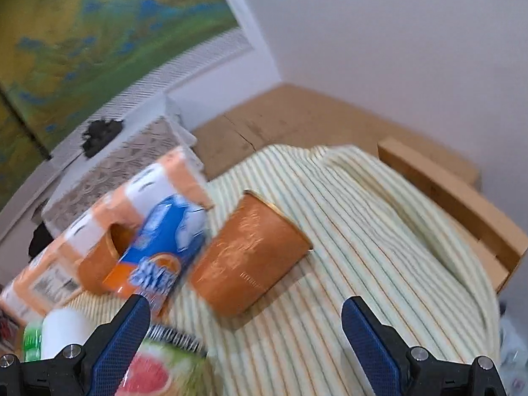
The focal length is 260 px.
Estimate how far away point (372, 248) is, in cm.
20.0
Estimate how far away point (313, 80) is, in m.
1.18
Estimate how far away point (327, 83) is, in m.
1.08
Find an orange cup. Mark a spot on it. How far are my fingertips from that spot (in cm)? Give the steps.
Where the fingertips would meet: at (246, 297), depth: about 12.9 cm
Orange cup: at (258, 244), depth: about 18.1 cm
Forward = object depth - fingertip depth = 18.1 - 12.9 = 5.2 cm
Right of the fingertips: about 0.9 cm
Down from the fingertips: about -2.3 cm
Distance = sqrt(forward^2 + right^2 + down^2) = sqrt(5.2^2 + 0.9^2 + (-2.3)^2) = 5.8 cm
